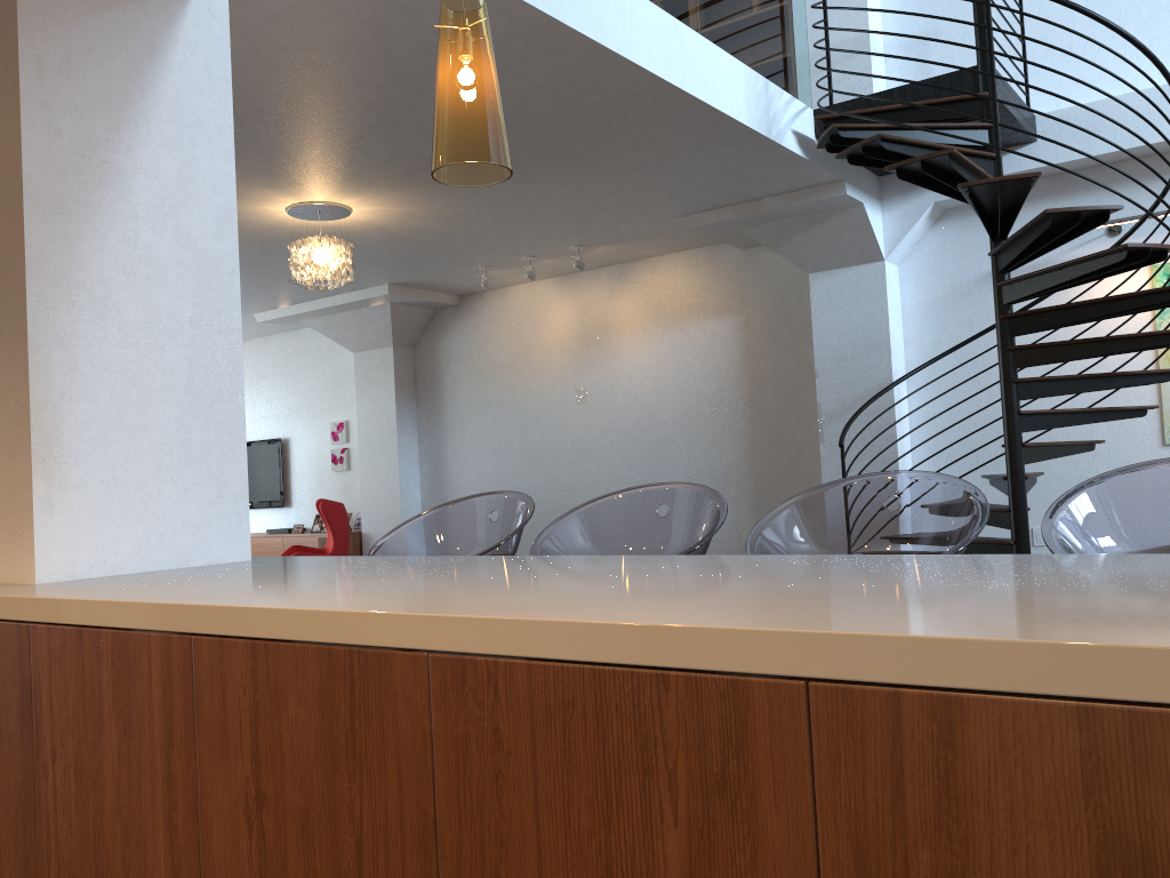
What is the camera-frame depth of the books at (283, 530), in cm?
1177.1
